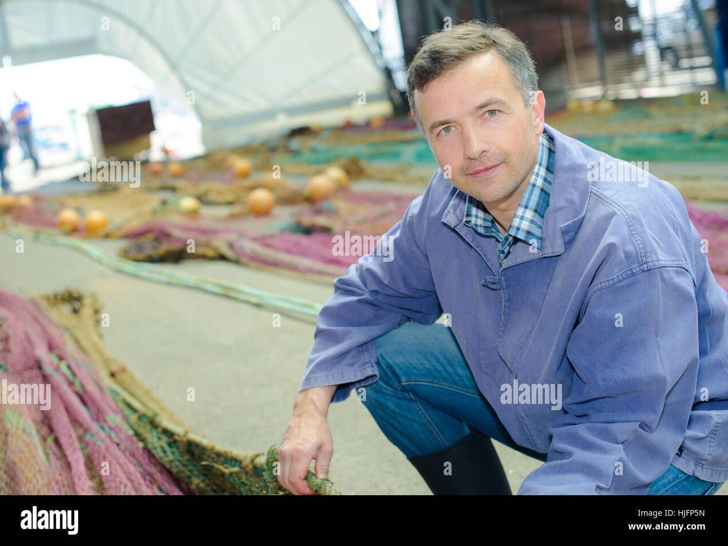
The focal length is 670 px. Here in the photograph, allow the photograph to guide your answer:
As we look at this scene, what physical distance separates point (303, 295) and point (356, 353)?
224cm

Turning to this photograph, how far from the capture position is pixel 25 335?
2.76m

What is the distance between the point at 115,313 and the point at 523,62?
3.31 meters

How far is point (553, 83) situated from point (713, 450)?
10774 millimetres

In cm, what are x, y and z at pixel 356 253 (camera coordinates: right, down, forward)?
(-5, -13, 436)

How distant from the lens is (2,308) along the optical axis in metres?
3.16

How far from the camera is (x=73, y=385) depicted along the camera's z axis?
8.31ft

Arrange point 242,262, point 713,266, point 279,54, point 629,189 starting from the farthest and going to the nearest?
1. point 279,54
2. point 242,262
3. point 713,266
4. point 629,189

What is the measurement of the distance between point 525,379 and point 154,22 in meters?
15.2

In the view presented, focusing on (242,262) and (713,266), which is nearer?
(713,266)

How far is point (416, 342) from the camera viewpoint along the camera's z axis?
6.05 feet

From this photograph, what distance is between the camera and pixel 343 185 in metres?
6.63

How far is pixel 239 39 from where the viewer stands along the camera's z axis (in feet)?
44.2

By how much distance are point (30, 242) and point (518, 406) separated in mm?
6383

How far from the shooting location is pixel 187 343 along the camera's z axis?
358cm

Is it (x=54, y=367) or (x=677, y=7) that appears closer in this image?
(x=54, y=367)

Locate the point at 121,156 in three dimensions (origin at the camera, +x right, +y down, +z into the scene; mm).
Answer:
(-5256, -2532, 14530)

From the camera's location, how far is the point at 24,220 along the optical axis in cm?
795

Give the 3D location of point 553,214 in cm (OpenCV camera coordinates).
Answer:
(39, -12, 139)

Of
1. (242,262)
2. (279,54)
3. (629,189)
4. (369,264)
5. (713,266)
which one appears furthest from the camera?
(279,54)

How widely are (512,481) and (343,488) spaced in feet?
1.75

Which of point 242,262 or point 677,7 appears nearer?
point 242,262

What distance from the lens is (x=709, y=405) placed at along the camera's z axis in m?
1.44
